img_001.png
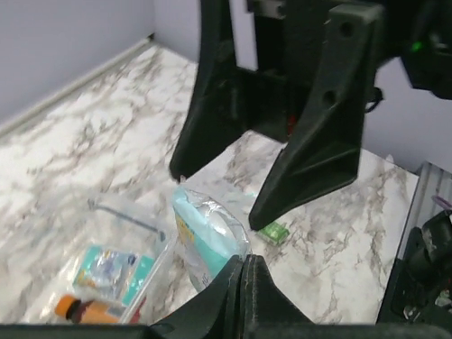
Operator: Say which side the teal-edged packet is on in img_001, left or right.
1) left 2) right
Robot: 1) left
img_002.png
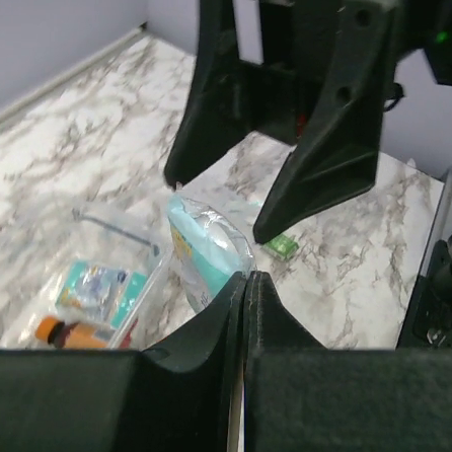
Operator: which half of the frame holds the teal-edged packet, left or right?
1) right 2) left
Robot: 2) left
